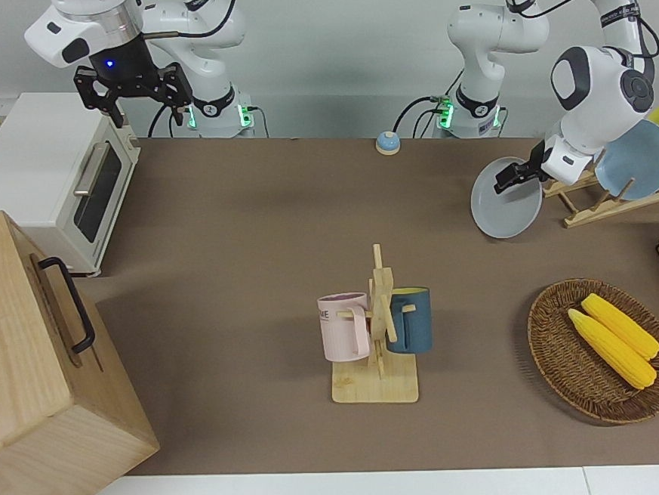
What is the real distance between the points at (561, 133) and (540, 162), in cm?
8.2
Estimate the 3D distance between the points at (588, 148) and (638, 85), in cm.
12.6
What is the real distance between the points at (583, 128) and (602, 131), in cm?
3.2
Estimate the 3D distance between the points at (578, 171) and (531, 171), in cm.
10.8
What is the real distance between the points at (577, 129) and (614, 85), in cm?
9.3
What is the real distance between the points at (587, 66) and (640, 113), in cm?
11.6
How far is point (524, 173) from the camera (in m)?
0.935
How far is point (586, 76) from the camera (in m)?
0.770
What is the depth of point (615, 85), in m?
0.727
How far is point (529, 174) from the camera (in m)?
0.940
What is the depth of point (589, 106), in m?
0.768
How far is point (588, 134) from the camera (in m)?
0.786
